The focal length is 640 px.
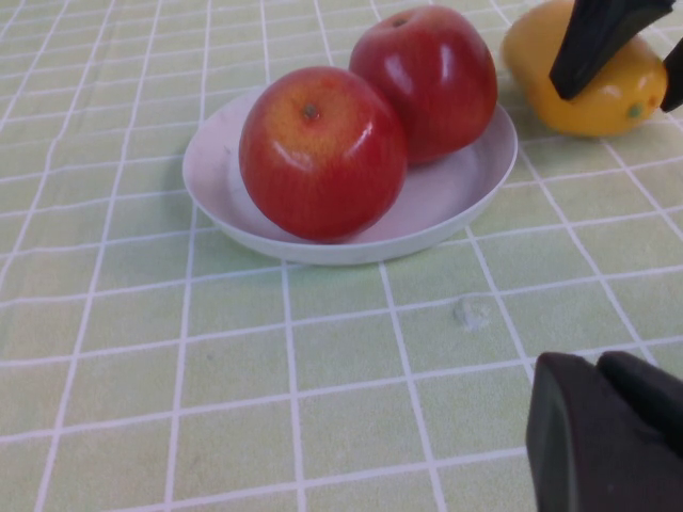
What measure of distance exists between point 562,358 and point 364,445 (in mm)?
149

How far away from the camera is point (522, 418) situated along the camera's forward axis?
0.25 meters

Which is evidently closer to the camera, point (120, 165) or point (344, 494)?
point (344, 494)

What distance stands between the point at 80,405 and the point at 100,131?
0.764ft

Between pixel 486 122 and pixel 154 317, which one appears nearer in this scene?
pixel 154 317

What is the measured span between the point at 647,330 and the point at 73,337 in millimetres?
255

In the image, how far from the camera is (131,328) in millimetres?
304

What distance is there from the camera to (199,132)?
38.5cm

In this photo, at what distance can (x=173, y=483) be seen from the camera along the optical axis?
243 millimetres

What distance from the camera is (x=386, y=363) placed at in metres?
0.27

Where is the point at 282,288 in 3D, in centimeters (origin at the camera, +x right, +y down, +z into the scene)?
(-2.7, 1.2, 31.3)

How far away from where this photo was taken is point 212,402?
0.879 feet

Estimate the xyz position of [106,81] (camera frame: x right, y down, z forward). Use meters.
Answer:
(-0.178, -0.141, 0.501)

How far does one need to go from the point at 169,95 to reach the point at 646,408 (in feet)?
1.45

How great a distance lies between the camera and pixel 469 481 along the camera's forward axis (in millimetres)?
231

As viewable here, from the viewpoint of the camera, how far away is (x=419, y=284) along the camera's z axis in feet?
1.00

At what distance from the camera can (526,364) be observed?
0.870 ft

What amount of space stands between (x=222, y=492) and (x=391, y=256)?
133 millimetres

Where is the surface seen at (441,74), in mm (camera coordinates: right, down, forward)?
(50, -92, 311)

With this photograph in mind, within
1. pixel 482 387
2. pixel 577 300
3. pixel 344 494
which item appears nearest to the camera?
pixel 344 494

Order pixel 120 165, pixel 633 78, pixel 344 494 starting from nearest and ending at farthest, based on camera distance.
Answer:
pixel 344 494
pixel 633 78
pixel 120 165

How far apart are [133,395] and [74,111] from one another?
275 millimetres

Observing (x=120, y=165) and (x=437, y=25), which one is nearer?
(x=437, y=25)
